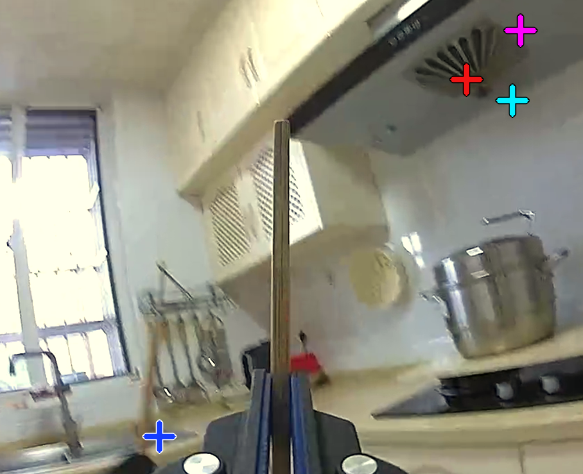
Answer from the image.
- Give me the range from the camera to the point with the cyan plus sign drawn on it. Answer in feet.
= 3.6
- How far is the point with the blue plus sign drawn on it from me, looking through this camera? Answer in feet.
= 4.2
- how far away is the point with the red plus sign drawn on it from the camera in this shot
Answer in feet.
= 3.2
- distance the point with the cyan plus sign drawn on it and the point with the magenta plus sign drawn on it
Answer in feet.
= 1.0
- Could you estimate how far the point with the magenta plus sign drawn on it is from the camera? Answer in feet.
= 2.8
